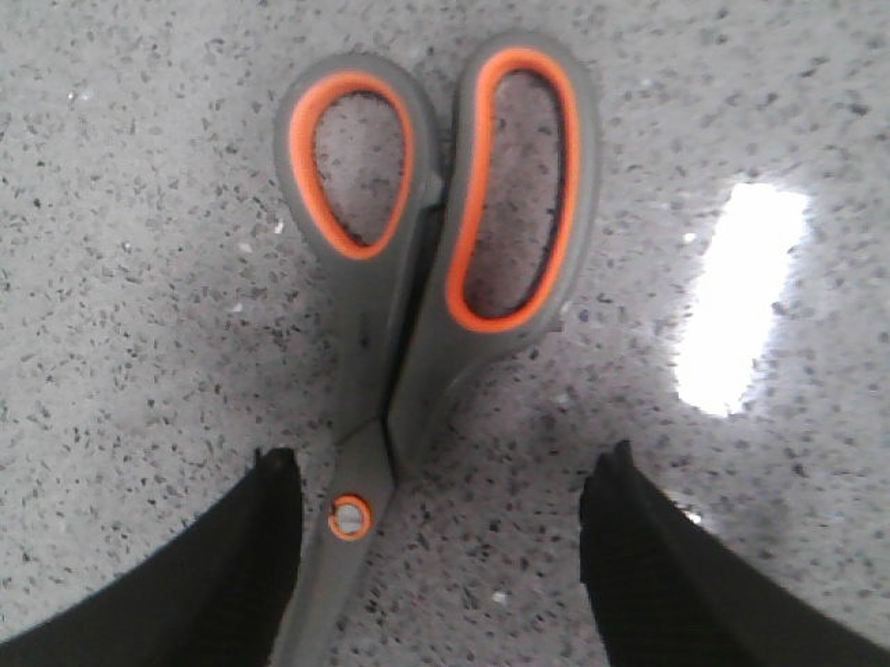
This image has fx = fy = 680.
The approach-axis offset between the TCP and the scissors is 2 in.
